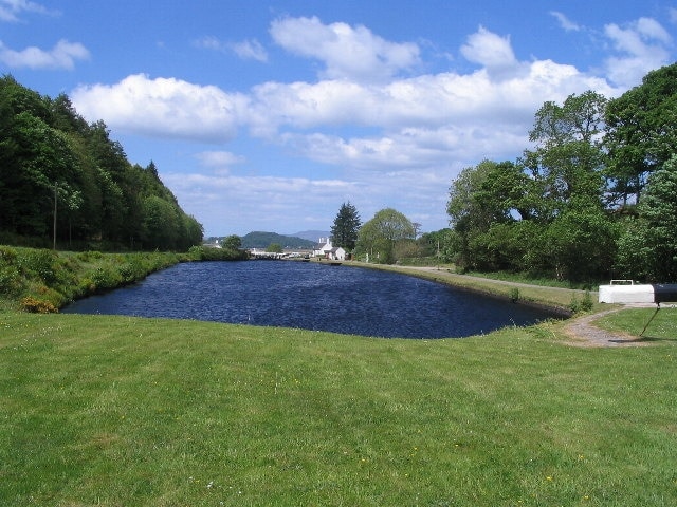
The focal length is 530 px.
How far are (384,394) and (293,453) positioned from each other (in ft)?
10.4

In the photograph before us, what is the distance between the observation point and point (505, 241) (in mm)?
61875

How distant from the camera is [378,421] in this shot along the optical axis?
312 inches

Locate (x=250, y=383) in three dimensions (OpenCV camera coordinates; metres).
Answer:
(-1.65, 2.44, 9.81)

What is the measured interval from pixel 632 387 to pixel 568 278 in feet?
143

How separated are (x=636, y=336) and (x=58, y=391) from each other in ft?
55.2

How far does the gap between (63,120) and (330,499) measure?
8628 cm

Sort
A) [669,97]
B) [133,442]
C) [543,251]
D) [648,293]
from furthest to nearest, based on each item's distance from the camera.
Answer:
[543,251], [669,97], [648,293], [133,442]

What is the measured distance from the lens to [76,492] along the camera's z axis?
5.54 meters

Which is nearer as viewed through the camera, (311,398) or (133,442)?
(133,442)

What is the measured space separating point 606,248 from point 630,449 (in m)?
42.5

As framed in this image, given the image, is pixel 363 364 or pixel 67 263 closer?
pixel 363 364

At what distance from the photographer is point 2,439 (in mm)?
6820

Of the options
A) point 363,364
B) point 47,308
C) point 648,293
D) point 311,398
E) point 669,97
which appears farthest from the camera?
point 669,97

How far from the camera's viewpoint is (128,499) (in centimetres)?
542

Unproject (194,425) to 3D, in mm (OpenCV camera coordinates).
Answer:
(-2062, 2455, 7508)

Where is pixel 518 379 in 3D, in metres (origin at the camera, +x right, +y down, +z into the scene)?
(3.71, 2.60, 10.81)

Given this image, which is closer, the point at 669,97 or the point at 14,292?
the point at 14,292

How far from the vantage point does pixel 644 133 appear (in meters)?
46.1

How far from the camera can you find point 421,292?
56875 millimetres

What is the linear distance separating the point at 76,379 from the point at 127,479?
4.63 m

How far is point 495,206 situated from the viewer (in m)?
65.7

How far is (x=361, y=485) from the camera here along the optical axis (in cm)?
581
